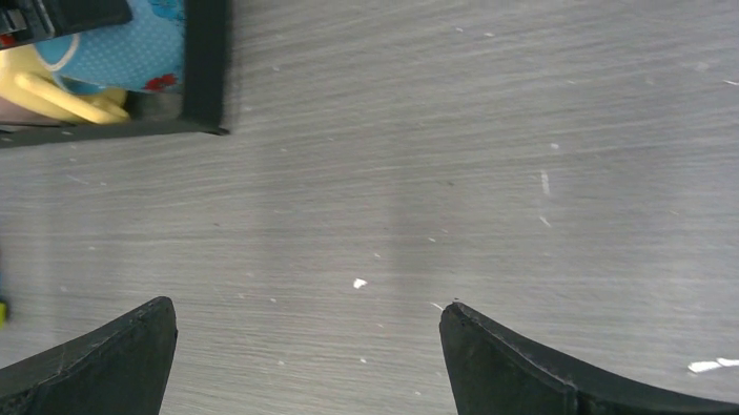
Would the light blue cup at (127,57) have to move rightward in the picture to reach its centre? yes
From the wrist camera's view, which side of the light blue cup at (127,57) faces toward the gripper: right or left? right
